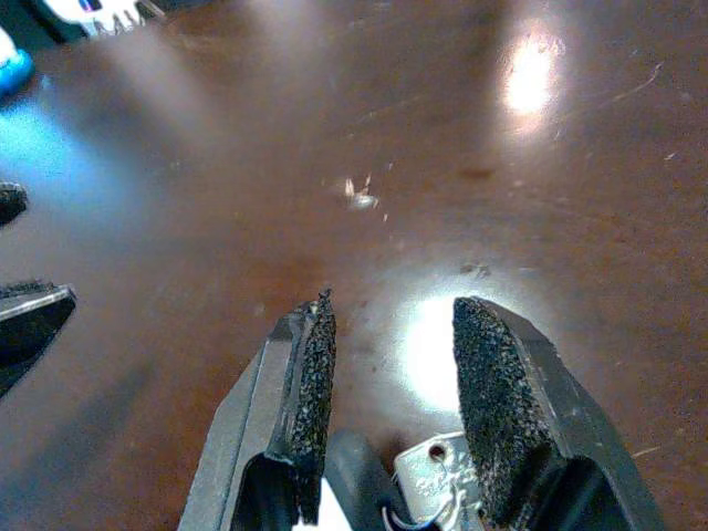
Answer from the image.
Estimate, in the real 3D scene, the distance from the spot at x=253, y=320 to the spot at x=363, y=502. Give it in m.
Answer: About 0.083 metres
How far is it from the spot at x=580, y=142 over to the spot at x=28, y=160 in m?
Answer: About 0.395 metres
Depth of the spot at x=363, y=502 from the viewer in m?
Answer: About 0.117 metres
